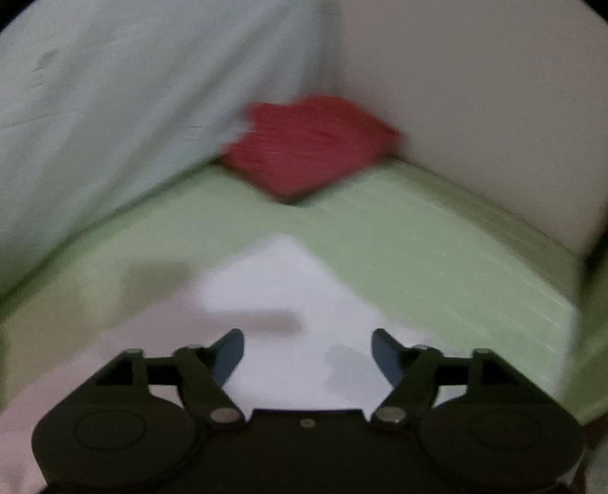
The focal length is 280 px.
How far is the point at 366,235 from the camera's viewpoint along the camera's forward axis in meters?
0.325

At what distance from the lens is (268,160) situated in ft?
1.256

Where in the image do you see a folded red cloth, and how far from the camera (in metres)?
[308,148], 0.414 metres

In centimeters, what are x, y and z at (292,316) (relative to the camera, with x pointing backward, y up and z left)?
(-24.4, -4.7, 1.7)

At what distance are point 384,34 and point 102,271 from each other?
1.817ft

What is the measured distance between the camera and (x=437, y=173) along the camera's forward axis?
43.9cm

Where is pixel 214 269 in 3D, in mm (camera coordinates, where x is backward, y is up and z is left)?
(-290, -8, 103)

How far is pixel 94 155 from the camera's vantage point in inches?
11.16

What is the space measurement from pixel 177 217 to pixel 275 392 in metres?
0.293

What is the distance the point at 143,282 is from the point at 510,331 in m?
0.389

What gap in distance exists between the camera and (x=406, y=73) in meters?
0.370

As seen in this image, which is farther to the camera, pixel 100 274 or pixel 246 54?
pixel 246 54

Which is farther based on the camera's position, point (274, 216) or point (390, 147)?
point (390, 147)

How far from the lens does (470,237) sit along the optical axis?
31.5cm

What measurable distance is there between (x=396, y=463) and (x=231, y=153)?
18.30 inches

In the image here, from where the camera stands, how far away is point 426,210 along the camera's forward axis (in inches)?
14.15

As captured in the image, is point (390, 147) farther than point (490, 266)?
Yes

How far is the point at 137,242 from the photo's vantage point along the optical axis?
0.337m
